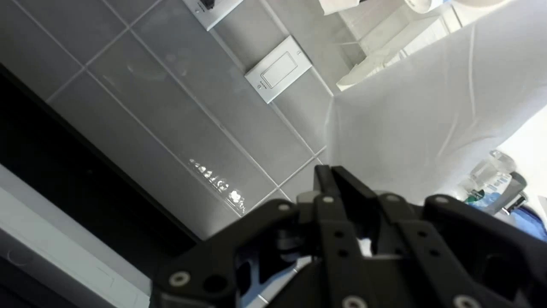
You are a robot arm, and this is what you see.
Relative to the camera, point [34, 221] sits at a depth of 0.596 m.
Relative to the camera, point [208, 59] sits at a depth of 0.568 m.
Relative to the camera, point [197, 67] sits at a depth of 0.570 m.
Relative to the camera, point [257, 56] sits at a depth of 0.578 m.
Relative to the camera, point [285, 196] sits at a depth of 0.679 m.
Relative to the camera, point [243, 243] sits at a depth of 0.097 m.
